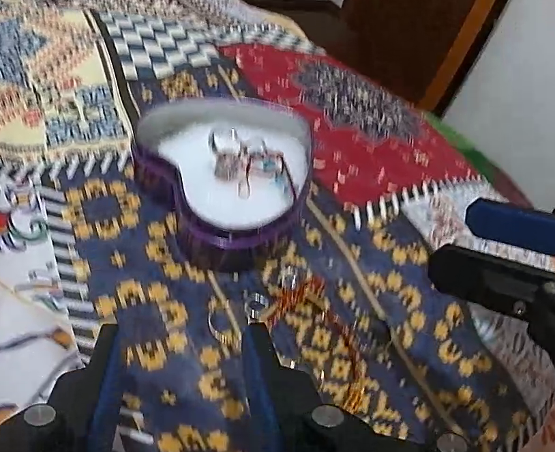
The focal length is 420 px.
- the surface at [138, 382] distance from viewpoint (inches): 6.0
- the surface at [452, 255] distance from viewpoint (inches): 6.1
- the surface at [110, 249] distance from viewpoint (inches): 7.6
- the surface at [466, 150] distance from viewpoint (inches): 13.8
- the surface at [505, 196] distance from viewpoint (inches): 12.4
